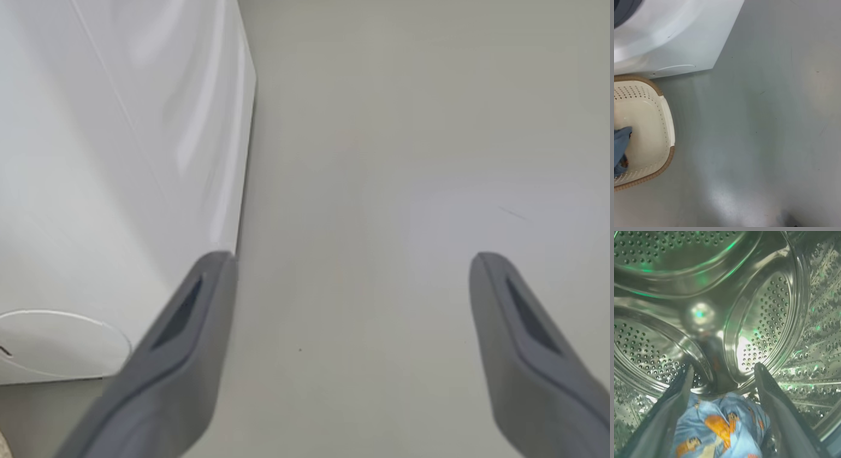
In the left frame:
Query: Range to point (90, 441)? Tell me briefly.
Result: Point (90, 441) sits 2.8 inches from the camera.
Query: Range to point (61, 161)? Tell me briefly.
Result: Point (61, 161) sits 12.2 inches from the camera.
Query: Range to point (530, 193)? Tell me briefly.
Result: Point (530, 193) sits 22.5 inches from the camera.
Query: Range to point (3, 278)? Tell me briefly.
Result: Point (3, 278) sits 15.4 inches from the camera.
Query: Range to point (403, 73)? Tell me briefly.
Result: Point (403, 73) sits 28.8 inches from the camera.
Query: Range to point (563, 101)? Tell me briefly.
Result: Point (563, 101) sits 25.5 inches from the camera.
